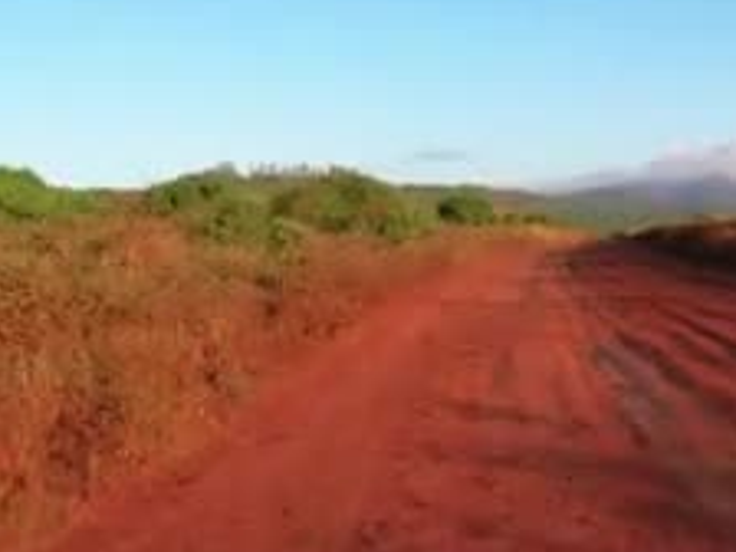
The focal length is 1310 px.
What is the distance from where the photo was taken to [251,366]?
44.6ft

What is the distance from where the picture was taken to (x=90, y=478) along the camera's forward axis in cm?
827

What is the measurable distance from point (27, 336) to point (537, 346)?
7362 mm

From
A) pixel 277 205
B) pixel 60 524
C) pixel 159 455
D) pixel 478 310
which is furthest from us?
pixel 277 205

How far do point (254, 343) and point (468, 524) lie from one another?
762 cm

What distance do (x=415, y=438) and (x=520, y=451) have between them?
0.98 metres

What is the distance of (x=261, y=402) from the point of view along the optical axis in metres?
11.9

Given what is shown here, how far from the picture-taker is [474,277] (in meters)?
34.0

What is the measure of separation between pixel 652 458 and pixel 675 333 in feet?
29.6

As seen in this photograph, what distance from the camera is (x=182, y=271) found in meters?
17.1

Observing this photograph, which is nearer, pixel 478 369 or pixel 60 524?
pixel 60 524

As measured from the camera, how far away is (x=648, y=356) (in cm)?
1474

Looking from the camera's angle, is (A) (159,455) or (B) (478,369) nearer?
(A) (159,455)

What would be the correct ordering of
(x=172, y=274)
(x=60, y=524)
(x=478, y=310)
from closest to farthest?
1. (x=60, y=524)
2. (x=172, y=274)
3. (x=478, y=310)

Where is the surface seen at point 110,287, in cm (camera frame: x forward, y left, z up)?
(1295, 247, -12)

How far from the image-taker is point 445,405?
11.3m

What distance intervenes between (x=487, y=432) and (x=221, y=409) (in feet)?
8.38

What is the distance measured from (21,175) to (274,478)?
40.3 m

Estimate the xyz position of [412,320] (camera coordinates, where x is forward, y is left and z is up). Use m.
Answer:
(20.06, -0.70, -0.68)

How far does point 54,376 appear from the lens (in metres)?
9.21

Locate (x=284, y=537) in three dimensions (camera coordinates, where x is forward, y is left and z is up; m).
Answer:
(7.06, 0.44, -1.40)

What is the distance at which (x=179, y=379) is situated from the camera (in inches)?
443
